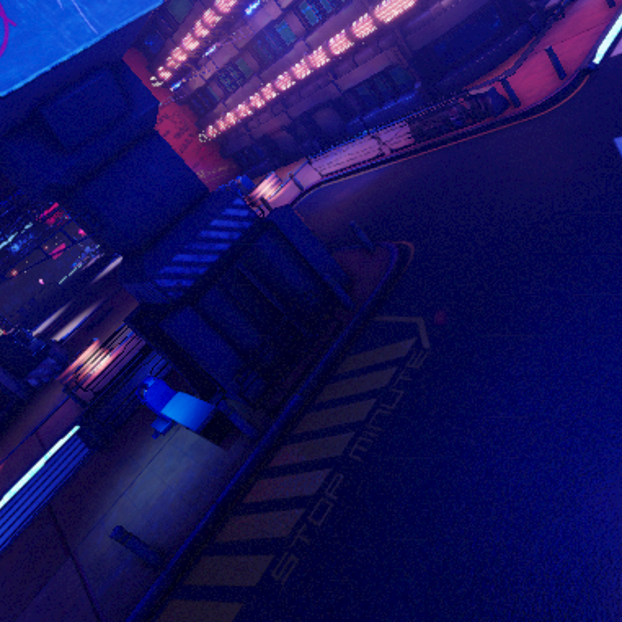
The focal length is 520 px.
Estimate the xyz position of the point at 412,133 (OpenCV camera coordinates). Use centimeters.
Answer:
(392, -690, 1898)

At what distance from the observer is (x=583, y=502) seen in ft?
19.5

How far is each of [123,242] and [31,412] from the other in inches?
687

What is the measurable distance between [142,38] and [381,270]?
96.4 feet

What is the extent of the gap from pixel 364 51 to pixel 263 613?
21716 millimetres

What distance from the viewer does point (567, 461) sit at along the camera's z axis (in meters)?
6.41

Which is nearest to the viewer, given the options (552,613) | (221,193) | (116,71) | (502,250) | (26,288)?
(552,613)

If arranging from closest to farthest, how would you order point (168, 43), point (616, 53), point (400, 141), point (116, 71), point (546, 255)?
point (546, 255) < point (116, 71) < point (616, 53) < point (400, 141) < point (168, 43)

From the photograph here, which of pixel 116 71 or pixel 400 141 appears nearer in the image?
pixel 116 71

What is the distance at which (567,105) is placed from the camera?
13.3 meters

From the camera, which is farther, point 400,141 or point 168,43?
point 168,43

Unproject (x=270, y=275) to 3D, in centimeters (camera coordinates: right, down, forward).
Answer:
(-91, -95, 1262)

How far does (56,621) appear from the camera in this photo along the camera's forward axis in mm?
11549

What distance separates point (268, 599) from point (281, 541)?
85 cm

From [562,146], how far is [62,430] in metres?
19.4

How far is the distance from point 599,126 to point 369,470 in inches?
372

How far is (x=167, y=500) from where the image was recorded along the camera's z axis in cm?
1202

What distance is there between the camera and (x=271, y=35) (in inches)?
1021

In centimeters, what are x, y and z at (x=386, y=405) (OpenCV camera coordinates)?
(139, 161, 955)

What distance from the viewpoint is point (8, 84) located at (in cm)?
774

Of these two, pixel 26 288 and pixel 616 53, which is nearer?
pixel 616 53

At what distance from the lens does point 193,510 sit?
36.3 ft

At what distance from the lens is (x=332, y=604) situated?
7.47 metres
